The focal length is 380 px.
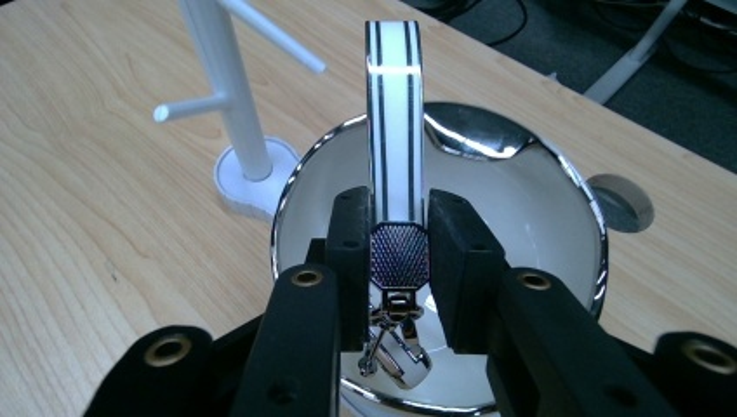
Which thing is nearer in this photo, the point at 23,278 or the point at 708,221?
the point at 23,278

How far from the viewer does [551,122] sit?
306 millimetres

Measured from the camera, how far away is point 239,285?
23.0 centimetres

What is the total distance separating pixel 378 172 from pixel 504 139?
0.06 meters

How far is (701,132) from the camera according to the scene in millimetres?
1202

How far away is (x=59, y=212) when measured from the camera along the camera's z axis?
0.830 feet

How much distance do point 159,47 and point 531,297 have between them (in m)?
0.39

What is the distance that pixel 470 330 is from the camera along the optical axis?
8.1 centimetres

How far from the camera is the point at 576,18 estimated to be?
4.780 ft

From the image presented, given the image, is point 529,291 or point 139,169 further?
point 139,169

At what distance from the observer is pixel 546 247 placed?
6.52 inches

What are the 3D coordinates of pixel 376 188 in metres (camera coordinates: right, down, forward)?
(0.002, -0.005, 0.105)

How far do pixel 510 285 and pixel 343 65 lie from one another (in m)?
0.30

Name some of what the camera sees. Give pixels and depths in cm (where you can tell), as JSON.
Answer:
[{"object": "chrome-rimmed bowl", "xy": [452, 174]}, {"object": "striped strap", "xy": [391, 122], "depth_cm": 10.1}, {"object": "white stand", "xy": [230, 96], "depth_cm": 19.3}]

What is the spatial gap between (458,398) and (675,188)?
9.86 inches

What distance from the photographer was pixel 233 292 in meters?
0.23

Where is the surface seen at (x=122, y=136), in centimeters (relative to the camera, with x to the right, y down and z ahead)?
(-18.8, -5.5, 28.8)

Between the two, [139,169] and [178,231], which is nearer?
[178,231]
